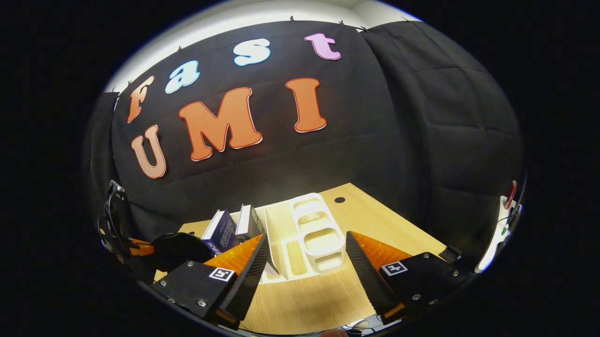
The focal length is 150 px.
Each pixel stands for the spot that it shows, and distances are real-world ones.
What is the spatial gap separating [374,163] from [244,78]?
88.2 centimetres

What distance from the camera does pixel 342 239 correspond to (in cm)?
30.4

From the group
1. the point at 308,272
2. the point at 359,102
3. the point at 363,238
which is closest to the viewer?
the point at 363,238

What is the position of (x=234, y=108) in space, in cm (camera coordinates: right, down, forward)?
(-28.6, -31.1, 54.6)

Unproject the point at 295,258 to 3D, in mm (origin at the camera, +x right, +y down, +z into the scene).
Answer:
(-19, 318, 418)

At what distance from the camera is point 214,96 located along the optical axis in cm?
49.3

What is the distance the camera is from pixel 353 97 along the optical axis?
659 millimetres

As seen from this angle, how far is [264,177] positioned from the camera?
2.346 ft

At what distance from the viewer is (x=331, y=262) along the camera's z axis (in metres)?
0.332

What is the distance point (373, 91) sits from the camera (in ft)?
2.179

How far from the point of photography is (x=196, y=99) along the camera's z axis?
18.45 inches

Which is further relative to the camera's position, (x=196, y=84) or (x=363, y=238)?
(x=196, y=84)

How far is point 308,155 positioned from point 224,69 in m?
0.635

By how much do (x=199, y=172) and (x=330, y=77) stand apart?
0.827 meters

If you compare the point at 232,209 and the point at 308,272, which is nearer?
the point at 308,272

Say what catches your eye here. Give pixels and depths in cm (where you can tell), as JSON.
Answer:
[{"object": "bookshelf", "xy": [319, 234], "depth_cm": 34.5}, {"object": "lifted bag", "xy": [180, 247]}]

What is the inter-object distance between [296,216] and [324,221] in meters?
0.076

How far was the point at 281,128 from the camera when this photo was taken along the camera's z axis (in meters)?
0.642
